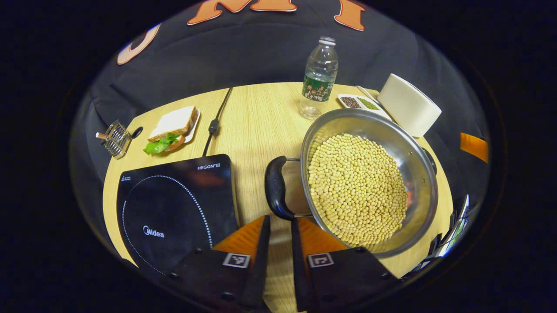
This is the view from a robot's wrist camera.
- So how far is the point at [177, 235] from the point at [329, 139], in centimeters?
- Close to 26.5 centimeters.
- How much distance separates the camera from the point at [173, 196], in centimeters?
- Close to 12.9 centimeters.
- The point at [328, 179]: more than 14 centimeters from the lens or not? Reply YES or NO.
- YES
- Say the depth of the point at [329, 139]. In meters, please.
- It's roughly 0.211 meters from the lens.
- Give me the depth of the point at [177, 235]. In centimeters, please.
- Looks like 10.2 centimeters.
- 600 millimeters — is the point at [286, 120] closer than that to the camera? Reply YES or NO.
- YES
